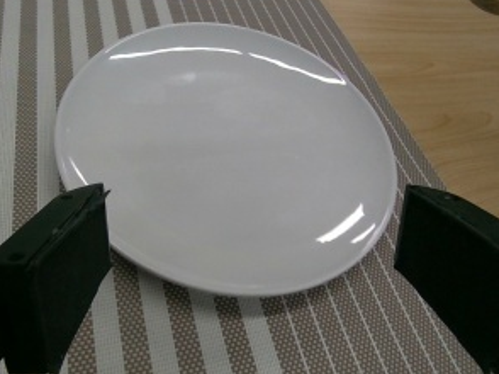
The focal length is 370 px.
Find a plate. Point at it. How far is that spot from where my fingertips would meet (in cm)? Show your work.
Where the fingertips would meet: pixel (252, 208), depth: about 11.4 cm
Plate: pixel (226, 140), depth: about 23.5 cm
Ahead = object depth - fingertip depth = 23.5 - 11.4 = 12.1 cm
Right of the fingertips: about -0.6 cm
Down from the fingertips: about -3.5 cm
Distance = sqrt(ahead^2 + right^2 + down^2) = sqrt(12.1^2 + (-0.6)^2 + (-3.5)^2) = 12.6 cm
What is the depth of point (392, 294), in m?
0.197
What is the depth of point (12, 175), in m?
0.196
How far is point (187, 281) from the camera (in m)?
0.163
